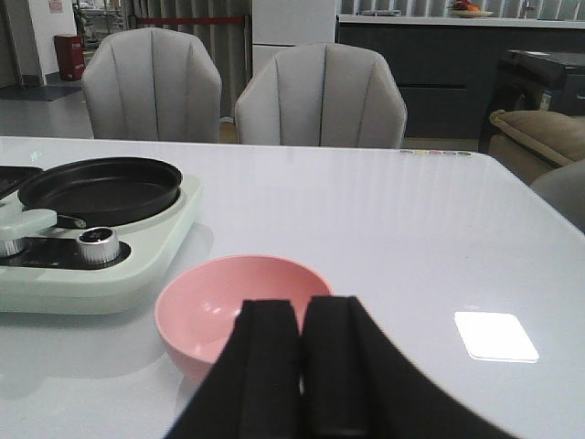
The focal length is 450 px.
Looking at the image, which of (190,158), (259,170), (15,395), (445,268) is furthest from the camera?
(190,158)

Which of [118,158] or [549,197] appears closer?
[118,158]

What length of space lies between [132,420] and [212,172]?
19.40 inches

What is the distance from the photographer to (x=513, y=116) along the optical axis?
1571mm

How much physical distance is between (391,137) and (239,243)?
792 mm

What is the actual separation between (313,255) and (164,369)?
0.218 meters

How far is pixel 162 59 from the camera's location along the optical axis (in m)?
1.721

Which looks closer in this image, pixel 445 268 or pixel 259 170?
pixel 445 268

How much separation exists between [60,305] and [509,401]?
352mm

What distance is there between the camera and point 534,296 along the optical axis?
0.450 metres

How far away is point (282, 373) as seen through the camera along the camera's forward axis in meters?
0.083

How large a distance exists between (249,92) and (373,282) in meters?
0.919

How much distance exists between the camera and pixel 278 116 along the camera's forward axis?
132.1 cm

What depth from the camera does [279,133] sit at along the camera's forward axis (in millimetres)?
1330

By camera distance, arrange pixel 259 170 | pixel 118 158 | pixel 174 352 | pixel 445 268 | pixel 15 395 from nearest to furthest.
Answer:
pixel 174 352
pixel 15 395
pixel 445 268
pixel 118 158
pixel 259 170

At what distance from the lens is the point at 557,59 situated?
1745mm

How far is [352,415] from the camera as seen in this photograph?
0.078m

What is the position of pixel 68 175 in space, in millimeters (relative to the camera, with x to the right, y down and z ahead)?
(-260, -40, 532)

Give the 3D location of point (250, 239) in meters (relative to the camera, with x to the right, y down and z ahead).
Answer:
(-0.047, 0.037, 0.543)

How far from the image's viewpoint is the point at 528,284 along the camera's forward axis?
0.469 meters

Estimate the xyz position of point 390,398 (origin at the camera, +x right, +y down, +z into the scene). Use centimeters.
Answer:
(1.6, 3.0, 7.2)

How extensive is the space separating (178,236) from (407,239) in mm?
278

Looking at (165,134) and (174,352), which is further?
(165,134)
